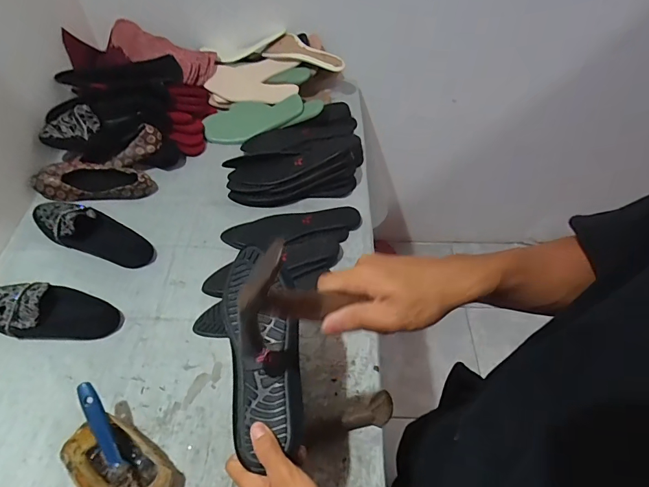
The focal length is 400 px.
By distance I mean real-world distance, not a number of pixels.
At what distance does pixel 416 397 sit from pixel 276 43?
1126 mm

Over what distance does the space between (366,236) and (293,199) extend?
0.540 ft

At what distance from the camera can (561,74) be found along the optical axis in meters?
0.86

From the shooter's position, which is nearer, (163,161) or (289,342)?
(289,342)

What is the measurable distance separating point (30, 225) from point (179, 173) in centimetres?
28.5

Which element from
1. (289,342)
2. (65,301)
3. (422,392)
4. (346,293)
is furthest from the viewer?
(422,392)

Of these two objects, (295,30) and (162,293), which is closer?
(162,293)

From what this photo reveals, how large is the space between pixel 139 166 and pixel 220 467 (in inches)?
24.33

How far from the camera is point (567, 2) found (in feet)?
2.04

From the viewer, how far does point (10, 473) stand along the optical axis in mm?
524

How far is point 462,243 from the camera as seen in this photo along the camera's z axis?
5.625 ft

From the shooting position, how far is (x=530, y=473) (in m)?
0.29

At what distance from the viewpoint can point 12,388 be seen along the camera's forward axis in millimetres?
589

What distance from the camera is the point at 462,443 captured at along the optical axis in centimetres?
39.3

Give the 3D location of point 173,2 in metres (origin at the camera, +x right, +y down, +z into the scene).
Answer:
(-0.341, -0.543, 0.911)

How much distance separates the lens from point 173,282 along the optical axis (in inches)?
27.72

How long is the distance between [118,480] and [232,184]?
0.51 metres

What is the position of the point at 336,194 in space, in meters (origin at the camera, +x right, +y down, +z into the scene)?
(0.025, -0.100, 0.826)

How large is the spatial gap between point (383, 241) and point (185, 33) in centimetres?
104.3

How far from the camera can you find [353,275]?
0.34m

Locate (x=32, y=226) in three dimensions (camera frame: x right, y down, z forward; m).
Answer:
(-0.542, -0.031, 0.749)

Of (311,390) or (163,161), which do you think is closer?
(311,390)

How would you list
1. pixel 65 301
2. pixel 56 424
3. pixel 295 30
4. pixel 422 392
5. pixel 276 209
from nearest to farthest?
pixel 56 424 < pixel 65 301 < pixel 276 209 < pixel 295 30 < pixel 422 392
